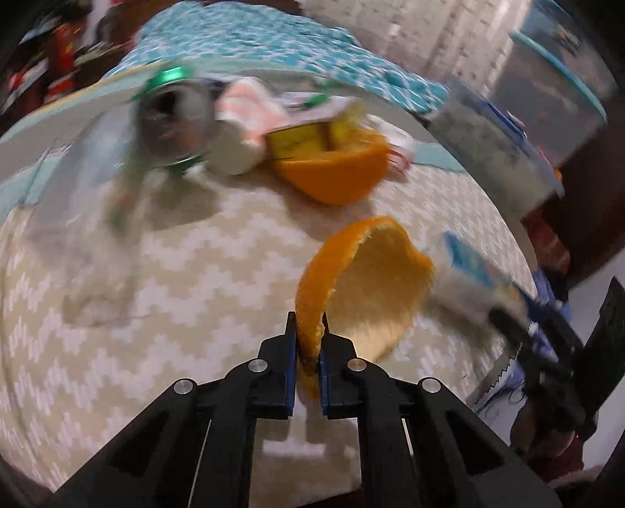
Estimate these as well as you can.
The camera is separated from the point at column 293, row 264 by 16.0 cm.
The estimated distance from the point at column 437, row 155 to the point at column 197, row 285 is 45.8 cm.
The camera sees the point at column 325, row 287 at a depth of 9.0 cm.
From the point at column 325, row 287 to the point at column 337, row 384 it is 3.6 cm.
Seen from the camera, the point at column 197, row 285 lies at a depth of 13.2 cm.
In camera coordinates, the point at column 363, row 69 has a depth of 66.7 cm.
Taking depth into account, the point at column 363, row 69 and the point at column 293, row 264 are 91.7 cm apart.
